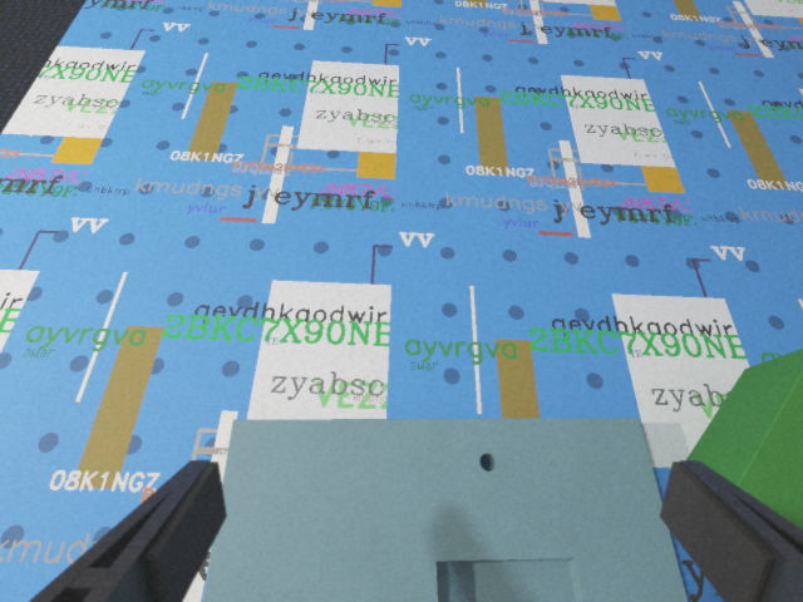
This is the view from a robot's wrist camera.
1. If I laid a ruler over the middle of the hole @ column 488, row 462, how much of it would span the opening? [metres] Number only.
0.008
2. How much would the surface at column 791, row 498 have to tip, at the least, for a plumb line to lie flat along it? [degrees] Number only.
90
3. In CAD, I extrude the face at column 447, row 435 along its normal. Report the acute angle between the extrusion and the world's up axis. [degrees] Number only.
0
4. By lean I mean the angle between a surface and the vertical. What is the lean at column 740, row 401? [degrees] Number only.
0
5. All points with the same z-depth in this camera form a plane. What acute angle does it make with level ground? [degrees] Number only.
26
